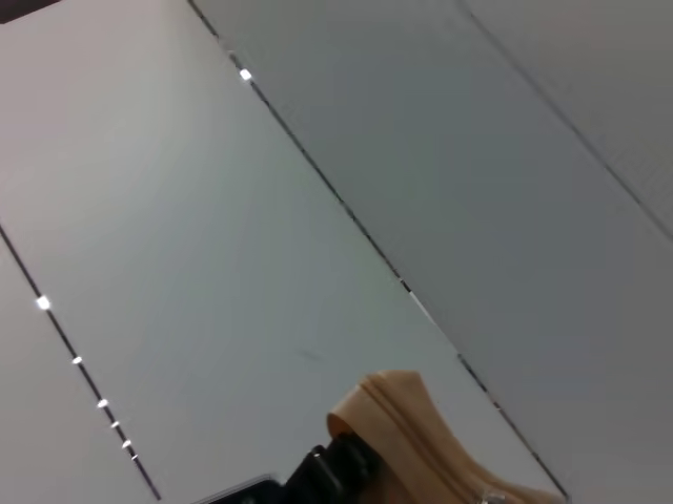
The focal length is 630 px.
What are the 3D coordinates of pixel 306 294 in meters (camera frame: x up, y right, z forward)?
(-0.057, -0.051, 0.876)

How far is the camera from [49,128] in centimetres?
92.2

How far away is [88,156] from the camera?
914mm

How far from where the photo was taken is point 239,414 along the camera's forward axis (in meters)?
0.80

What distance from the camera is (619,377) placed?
2.070ft

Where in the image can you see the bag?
[406,426]

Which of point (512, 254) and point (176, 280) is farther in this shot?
point (176, 280)

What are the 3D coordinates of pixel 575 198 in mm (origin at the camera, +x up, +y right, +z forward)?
(48, 203, 561)

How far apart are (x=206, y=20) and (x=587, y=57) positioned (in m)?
0.72

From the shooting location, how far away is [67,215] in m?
0.88

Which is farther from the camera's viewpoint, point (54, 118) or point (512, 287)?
point (54, 118)

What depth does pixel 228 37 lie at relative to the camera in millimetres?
995

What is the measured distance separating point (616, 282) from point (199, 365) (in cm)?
50.9

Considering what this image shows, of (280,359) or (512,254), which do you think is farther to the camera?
(280,359)

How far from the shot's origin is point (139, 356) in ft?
2.67

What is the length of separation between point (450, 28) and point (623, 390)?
0.39 m

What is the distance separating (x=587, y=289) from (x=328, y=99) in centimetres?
41.0

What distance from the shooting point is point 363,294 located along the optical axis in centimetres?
88.8
